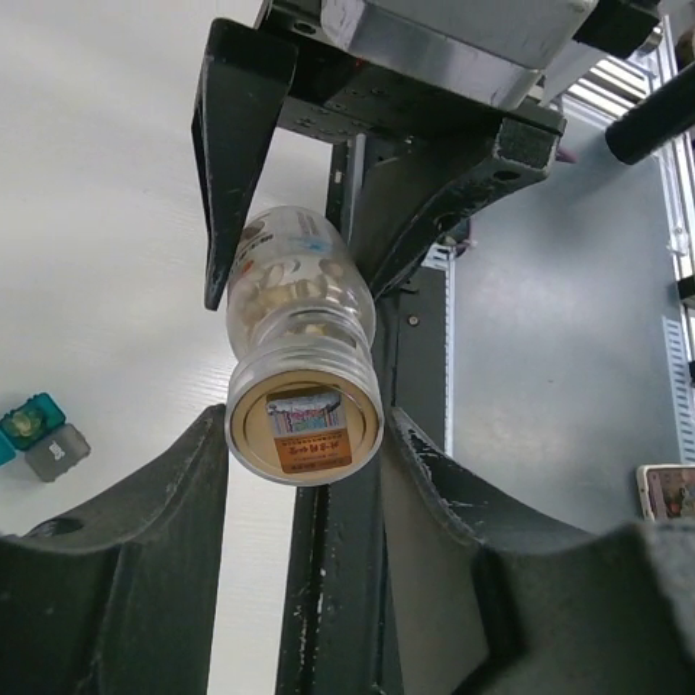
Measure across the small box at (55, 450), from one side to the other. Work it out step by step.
Real span ≈ 2.8 cm
Edges: (46, 437), (69, 469)
Apparent span = √((69 − 46)² + (469 − 437)²) = 39 px
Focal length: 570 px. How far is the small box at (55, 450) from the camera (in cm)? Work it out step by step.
Distance from the camera = focal length × real span / apparent span = 570 × 2.8 / 39 = 40.9 cm
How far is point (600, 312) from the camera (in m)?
0.704
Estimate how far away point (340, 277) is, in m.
0.187
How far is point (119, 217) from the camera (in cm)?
49.7
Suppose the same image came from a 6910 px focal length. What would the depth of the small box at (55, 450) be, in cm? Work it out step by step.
Distance from the camera = focal length × real span / apparent span = 6910 × 2.8 / 39 = 496.1 cm
